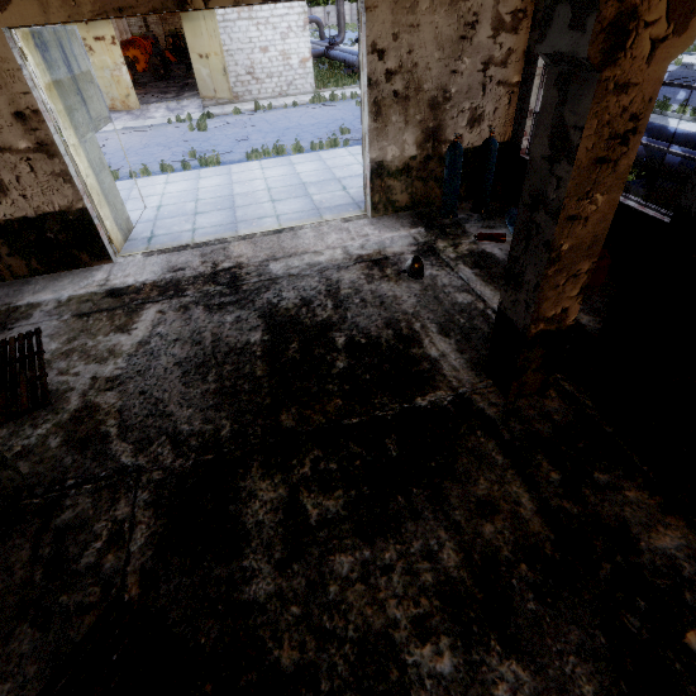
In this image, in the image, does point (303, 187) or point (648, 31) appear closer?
point (648, 31)

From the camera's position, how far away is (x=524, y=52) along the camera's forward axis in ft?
25.4

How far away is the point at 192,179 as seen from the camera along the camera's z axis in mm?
12436

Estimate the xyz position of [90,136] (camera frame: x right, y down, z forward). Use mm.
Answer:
(-5217, -4298, 7938)

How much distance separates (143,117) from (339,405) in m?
23.0

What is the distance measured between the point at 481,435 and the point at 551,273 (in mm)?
1866

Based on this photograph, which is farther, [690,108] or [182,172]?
[690,108]

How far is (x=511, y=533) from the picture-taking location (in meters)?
3.73

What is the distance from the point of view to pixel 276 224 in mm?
9393

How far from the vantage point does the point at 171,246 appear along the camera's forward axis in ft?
28.3

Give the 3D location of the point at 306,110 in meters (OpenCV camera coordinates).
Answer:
(-2.02, -11.56, 19.31)

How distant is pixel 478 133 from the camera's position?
8.51 meters

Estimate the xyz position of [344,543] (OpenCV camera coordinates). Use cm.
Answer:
(-3, 177, 374)

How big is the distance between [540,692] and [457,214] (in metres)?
8.02

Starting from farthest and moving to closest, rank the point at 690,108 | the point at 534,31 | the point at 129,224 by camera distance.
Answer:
the point at 690,108
the point at 129,224
the point at 534,31

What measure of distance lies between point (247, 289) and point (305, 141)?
10.4 meters

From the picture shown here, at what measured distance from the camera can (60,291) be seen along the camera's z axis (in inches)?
295

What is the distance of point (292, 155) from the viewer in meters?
13.7

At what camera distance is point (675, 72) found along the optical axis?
65.6ft

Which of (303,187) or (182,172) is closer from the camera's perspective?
(303,187)

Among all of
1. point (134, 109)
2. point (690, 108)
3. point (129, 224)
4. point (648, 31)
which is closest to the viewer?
point (648, 31)

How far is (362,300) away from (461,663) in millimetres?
4776

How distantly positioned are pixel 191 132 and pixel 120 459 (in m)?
17.0
